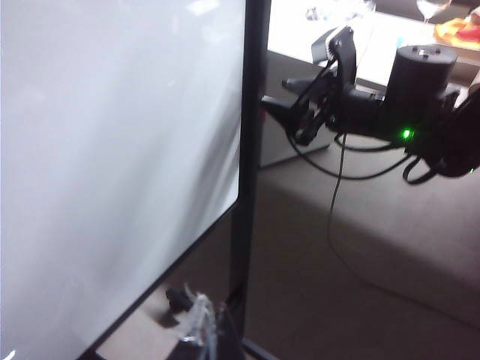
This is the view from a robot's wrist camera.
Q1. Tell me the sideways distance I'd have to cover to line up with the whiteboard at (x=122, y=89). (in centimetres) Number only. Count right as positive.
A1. -10.2

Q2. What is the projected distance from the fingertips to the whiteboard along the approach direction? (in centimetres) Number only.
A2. 23.6

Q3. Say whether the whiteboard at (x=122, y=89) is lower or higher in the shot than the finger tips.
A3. higher

